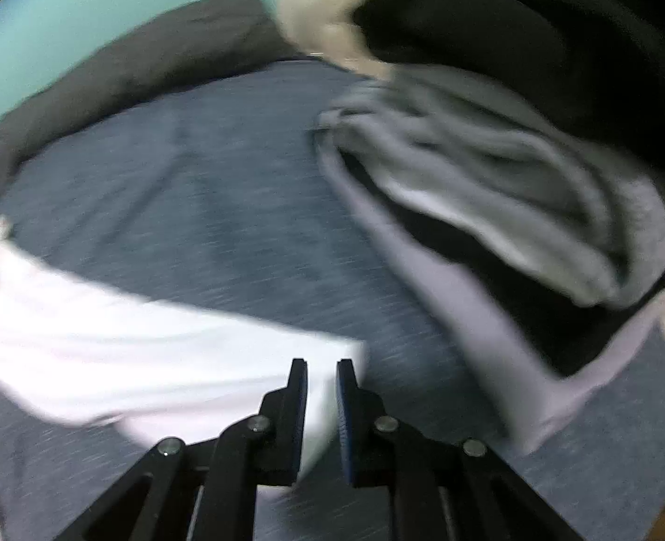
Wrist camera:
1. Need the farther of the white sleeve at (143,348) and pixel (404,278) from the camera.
pixel (404,278)
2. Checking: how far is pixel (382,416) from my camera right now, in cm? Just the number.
8.0
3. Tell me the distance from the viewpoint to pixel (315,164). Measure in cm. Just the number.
31.0
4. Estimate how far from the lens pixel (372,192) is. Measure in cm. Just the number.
23.2
